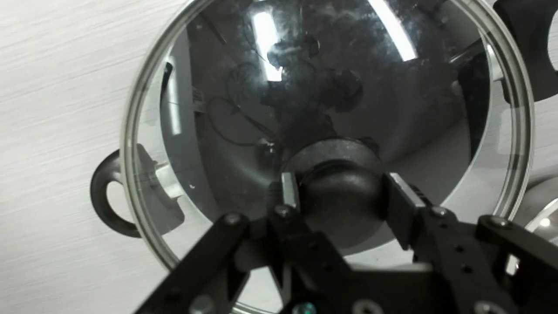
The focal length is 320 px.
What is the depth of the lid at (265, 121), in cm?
18.7
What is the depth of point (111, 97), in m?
0.334
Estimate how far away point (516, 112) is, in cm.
18.8
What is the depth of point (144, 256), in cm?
41.7
